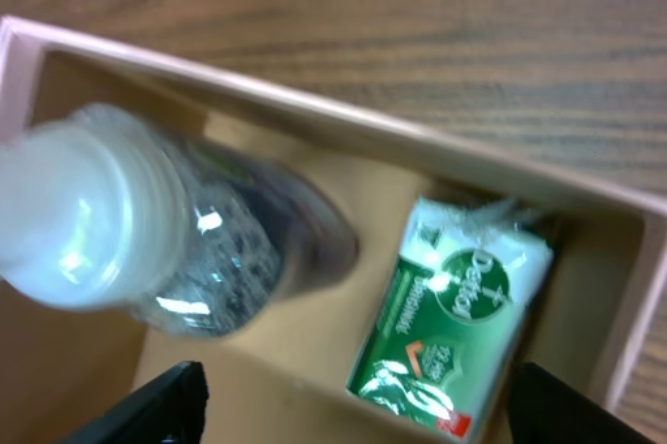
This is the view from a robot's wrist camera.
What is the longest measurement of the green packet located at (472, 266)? Approximately 9.2 cm
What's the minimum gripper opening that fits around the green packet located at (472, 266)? Approximately 5.1 cm
